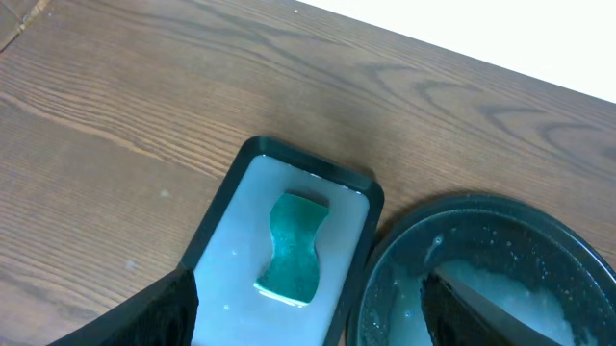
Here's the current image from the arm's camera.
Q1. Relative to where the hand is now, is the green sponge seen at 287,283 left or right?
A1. Left

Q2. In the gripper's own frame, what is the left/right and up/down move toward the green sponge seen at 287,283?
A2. Left 25 mm; down 187 mm

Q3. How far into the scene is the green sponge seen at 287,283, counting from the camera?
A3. 343 mm

